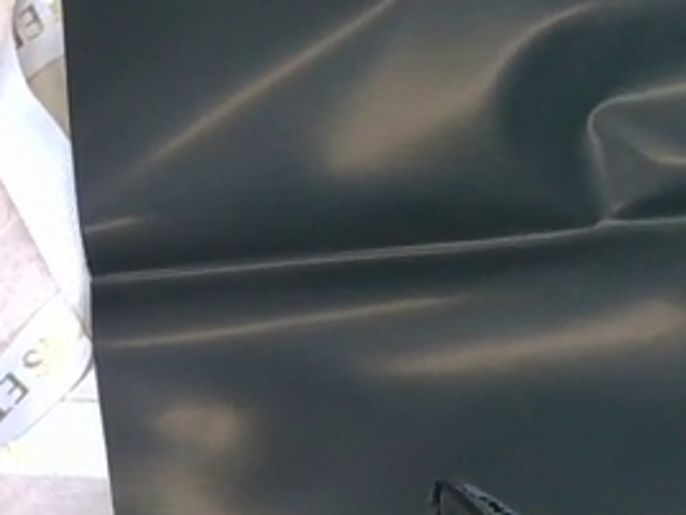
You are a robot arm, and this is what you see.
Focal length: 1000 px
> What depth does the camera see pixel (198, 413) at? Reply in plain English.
Somewhere near 31 cm.
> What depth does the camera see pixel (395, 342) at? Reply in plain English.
Somewhere near 31 cm.
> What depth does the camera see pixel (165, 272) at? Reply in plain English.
Somewhere near 31 cm.
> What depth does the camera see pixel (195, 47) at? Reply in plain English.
Somewhere near 30 cm.
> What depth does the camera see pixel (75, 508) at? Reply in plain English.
Somewhere near 31 cm.
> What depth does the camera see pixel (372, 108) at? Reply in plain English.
Somewhere near 30 cm.
